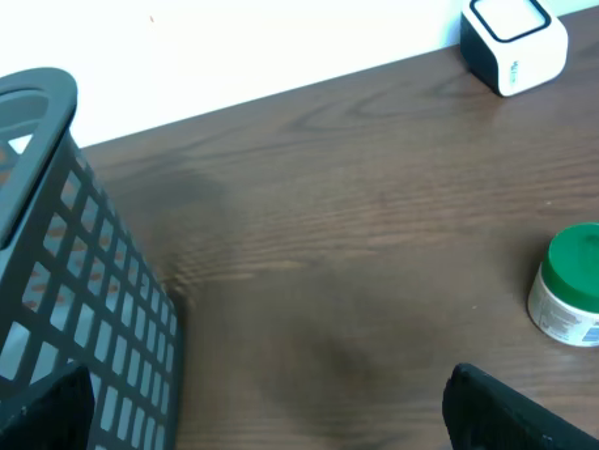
**How far apart are the jaw tips and the green-lidded white jar?**
0.306 m

